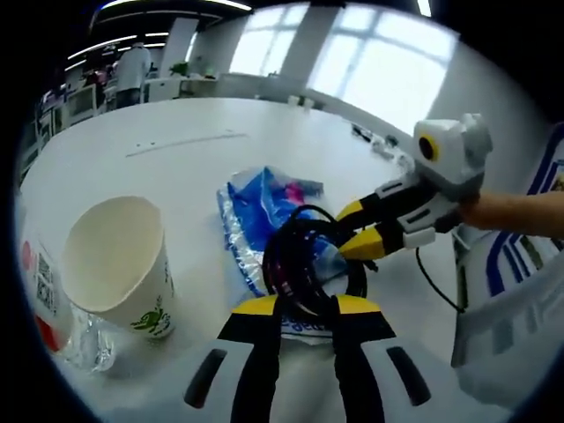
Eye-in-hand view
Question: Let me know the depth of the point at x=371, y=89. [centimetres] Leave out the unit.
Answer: 183.4

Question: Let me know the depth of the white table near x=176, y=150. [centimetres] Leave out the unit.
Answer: 27.5

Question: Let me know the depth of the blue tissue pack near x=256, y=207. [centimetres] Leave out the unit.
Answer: 19.1

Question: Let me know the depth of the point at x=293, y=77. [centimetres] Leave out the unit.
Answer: 237.7

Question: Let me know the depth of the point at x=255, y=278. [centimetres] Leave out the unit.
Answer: 14.5

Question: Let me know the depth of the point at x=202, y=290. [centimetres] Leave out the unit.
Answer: 13.1

